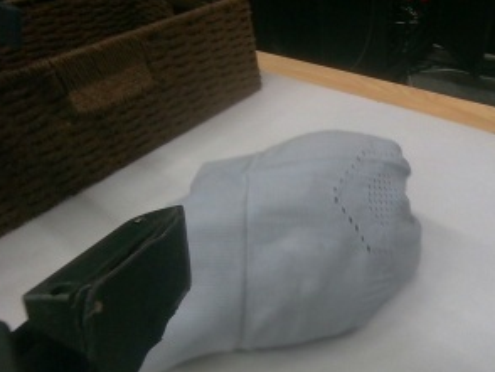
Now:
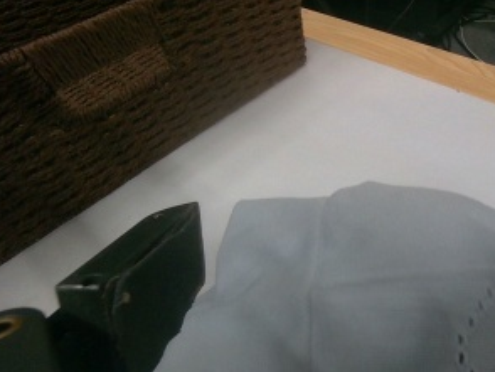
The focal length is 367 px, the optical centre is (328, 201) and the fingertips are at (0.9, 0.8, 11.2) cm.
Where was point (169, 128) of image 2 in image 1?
[151, 131]
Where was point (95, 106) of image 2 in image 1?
[96, 107]
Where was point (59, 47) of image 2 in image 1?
[75, 61]
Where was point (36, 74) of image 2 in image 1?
[57, 79]
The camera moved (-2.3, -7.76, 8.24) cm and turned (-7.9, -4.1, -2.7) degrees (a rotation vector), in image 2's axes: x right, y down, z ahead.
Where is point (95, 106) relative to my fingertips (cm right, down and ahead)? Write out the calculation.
Match in image 1: (96, 107)
Lens distortion: small
With the camera's turn undone = (96, 107) rotated by (7.9, 4.1, 2.7) degrees = (127, 45)
Shift in y = 45 - 106 = -61 px
Pixels from centre = 45 - 201 = -156 px
Depth = (focal length * move down - pixels from centre * move ahead) / shift = (367 * (-7.76) - (-156) * 8.24) / (-61) = (-2847.92 - (-1285.44)) / (-61) = -1562.48 / (-61) = 25.6 cm
Right of the camera ~ -16.5 cm
Down from the camera ~ -6.7 cm
Offset = (right, down, depth) - fingertips = (-16.5, -6.7, 25.6) - (0.9, 0.8, 11.2) = (-17.4, -7.5, 14.4) cm
Is that point where the fingertips would close? no
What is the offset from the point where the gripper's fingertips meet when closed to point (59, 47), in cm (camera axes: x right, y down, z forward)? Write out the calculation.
Match in image 1: (75, 61)
Lens distortion: small
With the camera's turn undone = (75, 61) rotated by (7.9, 4.1, 2.7) degrees = (105, -4)
Shift in y = -4 - 47 = -51 px
Pixels from centre = -4 - 201 = -205 px
Depth = (focal length * move down - pixels from centre * move ahead) / shift = (367 * (-7.76) - (-205) * 8.24) / (-51) = (-2847.92 - (-1689.2)) / (-51) = -1158.72 / (-51) = 22.7 cm
Right of the camera ~ -16.8 cm
Down from the camera ~ -9.6 cm
Offset = (right, down, depth) - fingertips = (-16.8, -9.6, 22.7) - (0.9, 0.8, 11.2) = (-17.7, -10.4, 11.5) cm
Is that point where the fingertips would close? no
